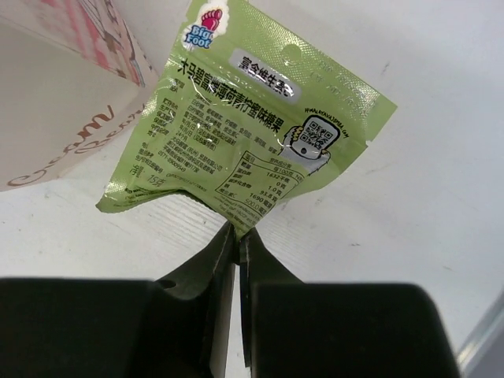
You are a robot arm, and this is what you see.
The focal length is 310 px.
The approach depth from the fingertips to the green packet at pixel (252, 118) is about 8 mm.
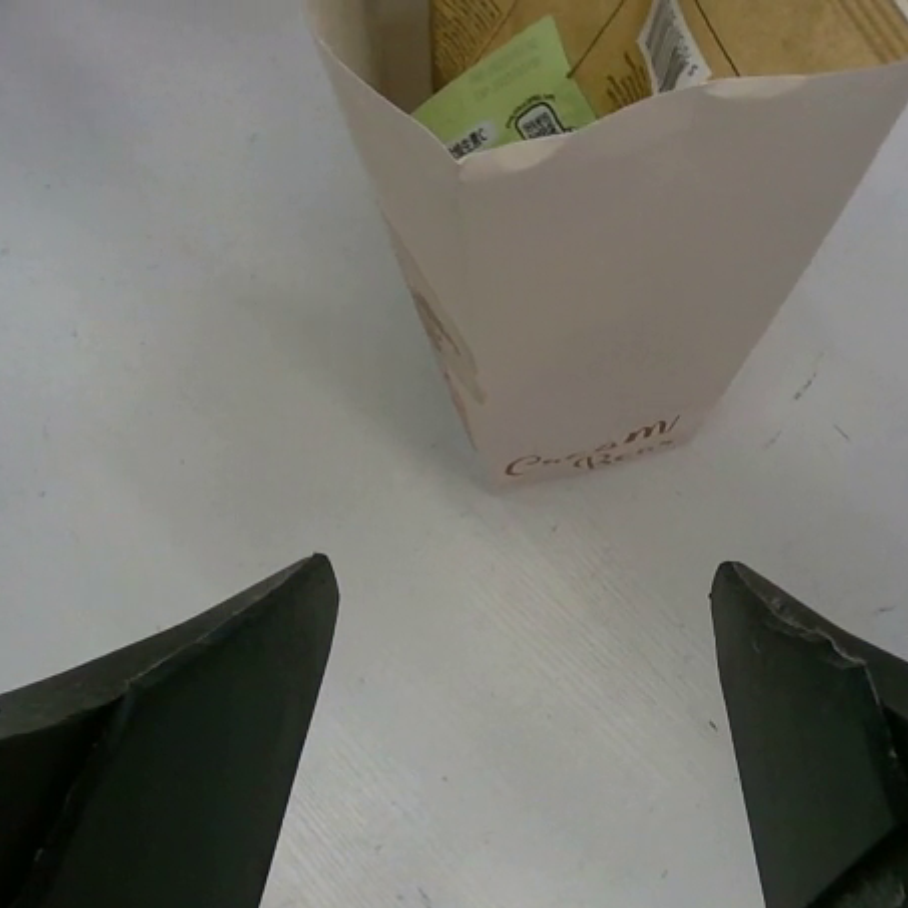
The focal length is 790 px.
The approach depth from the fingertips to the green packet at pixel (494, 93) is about 176 mm.
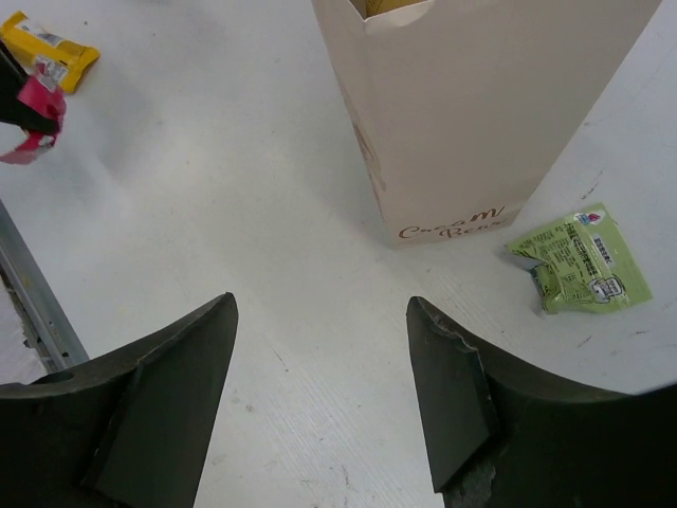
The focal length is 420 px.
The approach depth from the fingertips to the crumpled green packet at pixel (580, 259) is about 144 mm.
